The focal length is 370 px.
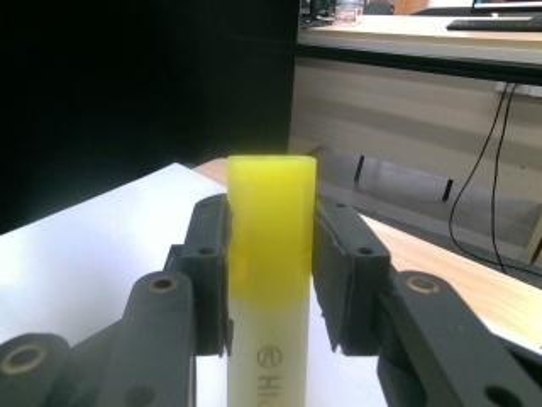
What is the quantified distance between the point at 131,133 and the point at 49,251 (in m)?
0.532

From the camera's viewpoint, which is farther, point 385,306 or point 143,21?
point 143,21

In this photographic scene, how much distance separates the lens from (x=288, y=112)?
1379 mm

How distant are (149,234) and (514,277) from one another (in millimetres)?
1290

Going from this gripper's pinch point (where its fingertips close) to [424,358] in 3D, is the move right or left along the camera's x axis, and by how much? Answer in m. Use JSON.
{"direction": "right", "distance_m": 0.024}

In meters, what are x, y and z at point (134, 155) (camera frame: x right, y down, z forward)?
(-0.352, -0.124, 0.918)

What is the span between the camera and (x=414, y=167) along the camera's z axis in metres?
1.481

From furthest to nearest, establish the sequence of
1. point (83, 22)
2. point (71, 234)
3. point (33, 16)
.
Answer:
1. point (83, 22)
2. point (33, 16)
3. point (71, 234)

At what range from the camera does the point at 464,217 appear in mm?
1560

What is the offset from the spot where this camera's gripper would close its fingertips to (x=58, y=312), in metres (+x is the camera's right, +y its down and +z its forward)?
(-0.207, 0.099, 0.229)

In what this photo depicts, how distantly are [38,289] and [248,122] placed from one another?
0.934 meters

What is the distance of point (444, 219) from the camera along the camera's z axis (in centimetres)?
157.2

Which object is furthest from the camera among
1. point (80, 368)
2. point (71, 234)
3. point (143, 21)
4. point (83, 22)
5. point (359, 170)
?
point (359, 170)

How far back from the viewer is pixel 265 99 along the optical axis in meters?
1.239

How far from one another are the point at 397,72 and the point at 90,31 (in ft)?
3.398

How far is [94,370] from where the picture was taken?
5.8cm

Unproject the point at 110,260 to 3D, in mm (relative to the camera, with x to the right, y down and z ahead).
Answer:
(-185, 66, 409)

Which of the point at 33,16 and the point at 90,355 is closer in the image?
the point at 90,355

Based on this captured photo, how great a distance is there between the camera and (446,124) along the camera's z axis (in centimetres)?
133.3

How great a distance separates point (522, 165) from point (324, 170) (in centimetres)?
89.5

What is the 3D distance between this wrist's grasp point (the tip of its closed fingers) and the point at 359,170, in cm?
190.0

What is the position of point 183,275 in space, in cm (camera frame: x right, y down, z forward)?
(-1.7, 1.4, 7.1)

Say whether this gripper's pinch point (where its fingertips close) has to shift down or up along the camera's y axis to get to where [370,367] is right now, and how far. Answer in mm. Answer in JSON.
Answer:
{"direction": "down", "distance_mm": 122}

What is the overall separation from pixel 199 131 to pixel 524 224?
1.297 metres

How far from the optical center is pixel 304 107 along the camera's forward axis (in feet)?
5.512

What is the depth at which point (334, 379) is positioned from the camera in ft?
0.955

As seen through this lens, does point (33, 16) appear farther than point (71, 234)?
Yes
